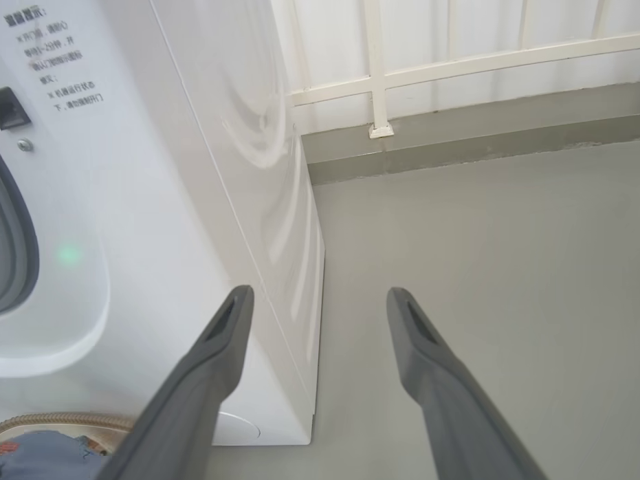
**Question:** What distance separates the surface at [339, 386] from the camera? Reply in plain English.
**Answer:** Its depth is about 0.485 meters.

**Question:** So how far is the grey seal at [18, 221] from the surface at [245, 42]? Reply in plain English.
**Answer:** Approximately 0.247 meters.

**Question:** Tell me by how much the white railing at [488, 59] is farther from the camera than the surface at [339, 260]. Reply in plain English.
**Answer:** Estimated 0.126 meters.

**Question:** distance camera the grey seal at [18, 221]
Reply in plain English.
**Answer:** 0.232 meters.

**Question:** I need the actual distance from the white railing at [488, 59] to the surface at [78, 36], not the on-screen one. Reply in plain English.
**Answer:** Roughly 0.932 meters in a straight line.

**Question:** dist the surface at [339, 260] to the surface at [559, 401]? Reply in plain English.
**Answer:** Approximately 0.416 meters.

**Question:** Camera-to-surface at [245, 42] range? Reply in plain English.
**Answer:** Close to 0.322 meters.

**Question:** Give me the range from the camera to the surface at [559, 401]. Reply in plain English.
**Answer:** 0.406 meters from the camera.

